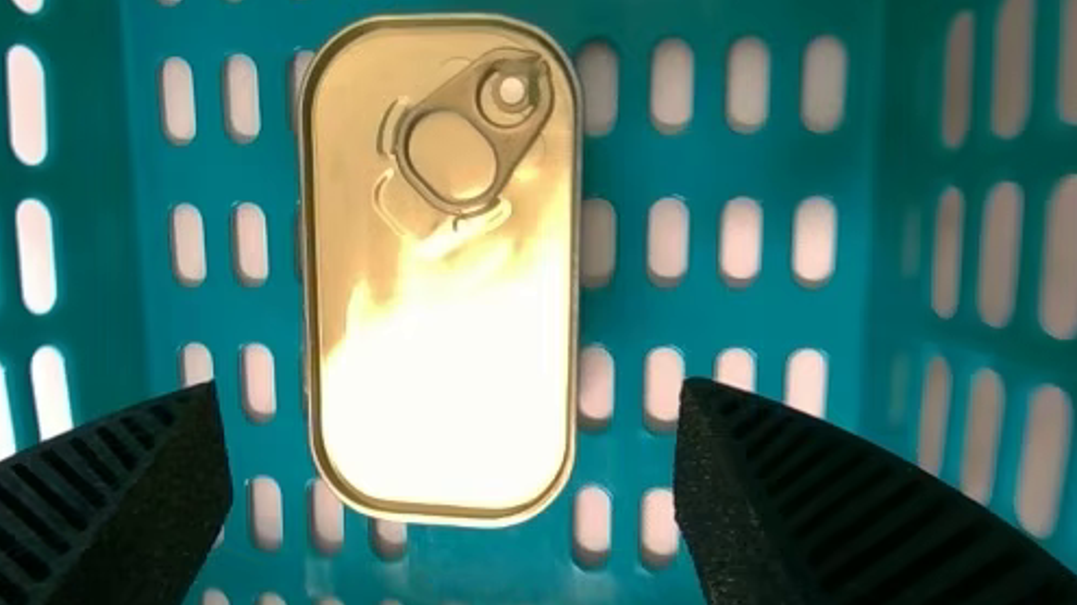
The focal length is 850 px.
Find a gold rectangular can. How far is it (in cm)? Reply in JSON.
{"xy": [449, 353], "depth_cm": 18.2}
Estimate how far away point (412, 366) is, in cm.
18.3
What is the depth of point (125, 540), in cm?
10.3
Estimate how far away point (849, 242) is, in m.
0.213
